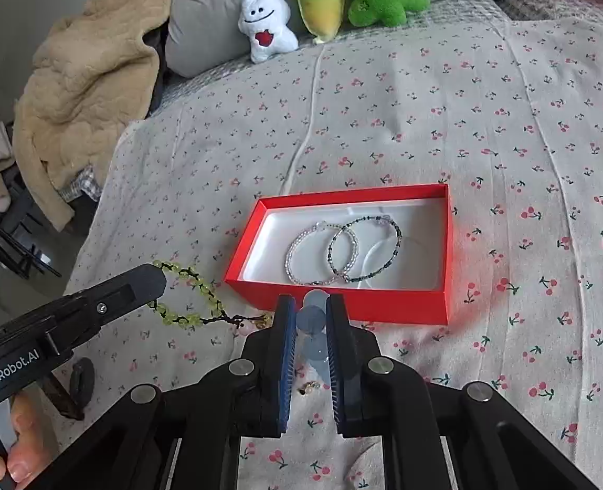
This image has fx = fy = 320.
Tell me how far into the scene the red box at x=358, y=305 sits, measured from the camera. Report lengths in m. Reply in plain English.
It's roughly 0.232 meters from the lens.

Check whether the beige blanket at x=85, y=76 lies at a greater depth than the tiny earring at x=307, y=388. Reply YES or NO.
YES

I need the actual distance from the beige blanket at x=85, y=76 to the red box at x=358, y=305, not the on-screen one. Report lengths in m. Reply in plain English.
~1.061 meters

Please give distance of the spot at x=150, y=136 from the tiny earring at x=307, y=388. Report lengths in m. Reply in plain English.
My estimate is 0.658 meters.

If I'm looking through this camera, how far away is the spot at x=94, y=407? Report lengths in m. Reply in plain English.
Roughly 0.321 meters from the viewpoint.

